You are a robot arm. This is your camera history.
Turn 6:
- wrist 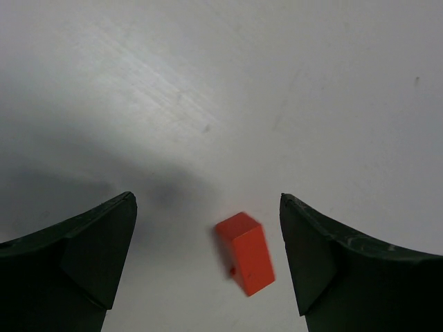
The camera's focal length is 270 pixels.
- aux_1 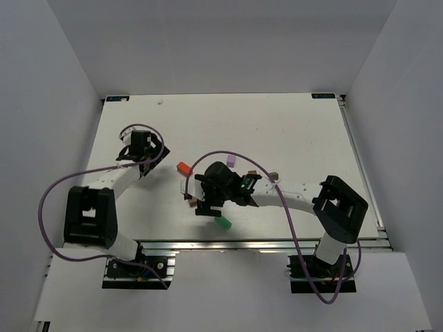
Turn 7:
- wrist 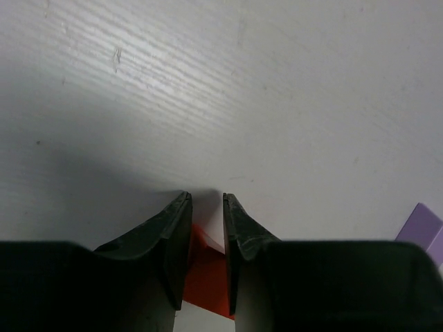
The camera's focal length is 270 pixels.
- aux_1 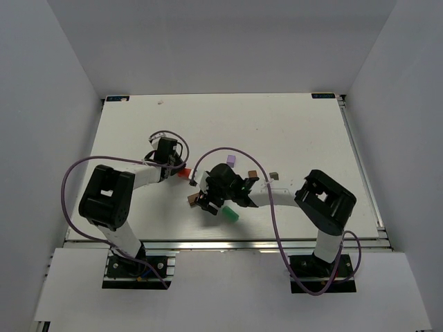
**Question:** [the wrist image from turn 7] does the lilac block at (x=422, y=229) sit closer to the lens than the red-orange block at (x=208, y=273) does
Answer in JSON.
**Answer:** {"answer": false}

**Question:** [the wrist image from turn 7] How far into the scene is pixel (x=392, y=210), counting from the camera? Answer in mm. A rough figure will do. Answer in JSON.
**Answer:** {"answer_mm": 221}

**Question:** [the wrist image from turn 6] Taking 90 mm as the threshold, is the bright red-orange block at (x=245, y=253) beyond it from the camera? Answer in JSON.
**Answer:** {"answer": true}

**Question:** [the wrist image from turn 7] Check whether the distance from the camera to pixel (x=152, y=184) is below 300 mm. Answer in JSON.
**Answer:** {"answer": true}

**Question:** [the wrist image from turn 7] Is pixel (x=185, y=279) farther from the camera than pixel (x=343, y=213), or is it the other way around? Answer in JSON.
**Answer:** {"answer": "pixel (x=343, y=213)"}

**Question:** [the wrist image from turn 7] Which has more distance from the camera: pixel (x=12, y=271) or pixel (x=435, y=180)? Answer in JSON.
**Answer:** {"answer": "pixel (x=435, y=180)"}

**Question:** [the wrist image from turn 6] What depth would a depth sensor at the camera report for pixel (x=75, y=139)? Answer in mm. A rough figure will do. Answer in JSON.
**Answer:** {"answer_mm": 172}

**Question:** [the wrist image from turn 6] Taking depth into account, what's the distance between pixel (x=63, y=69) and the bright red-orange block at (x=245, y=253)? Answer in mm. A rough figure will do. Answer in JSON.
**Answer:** {"answer_mm": 176}

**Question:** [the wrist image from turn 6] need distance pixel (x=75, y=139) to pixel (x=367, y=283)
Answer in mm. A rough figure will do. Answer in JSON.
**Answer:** {"answer_mm": 172}

